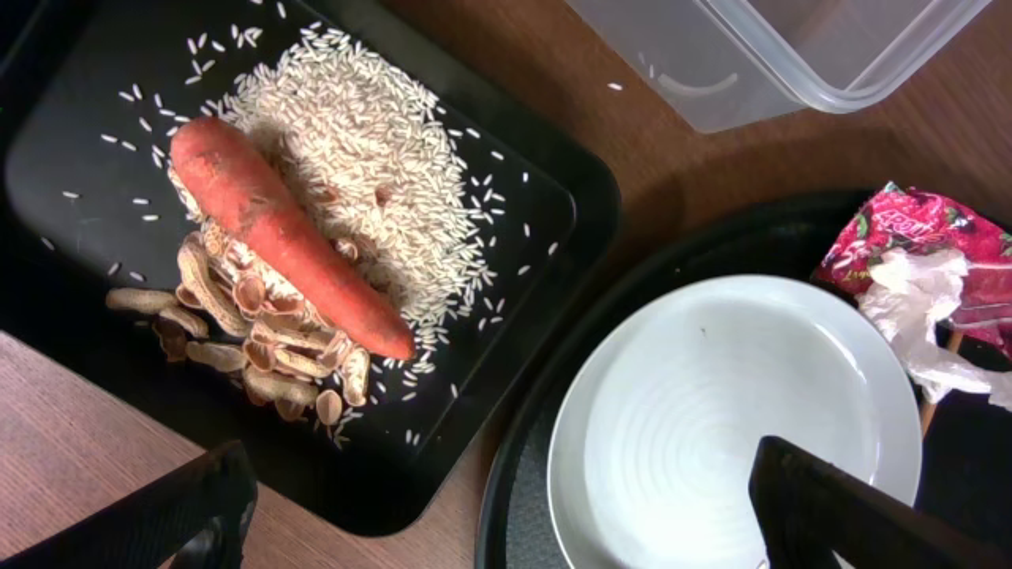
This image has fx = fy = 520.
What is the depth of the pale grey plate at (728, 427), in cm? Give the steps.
Physical size ≈ 18.5 cm
Opposite edges: (555, 422), (919, 422)
Size in the image = 919 − 555 = 364 px
Distance from the camera = focal length × physical size / size in the image = 520 × 18.5 / 364 = 26.4 cm
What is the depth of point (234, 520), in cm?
8.9
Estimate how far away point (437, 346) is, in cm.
24.9
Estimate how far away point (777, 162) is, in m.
0.259
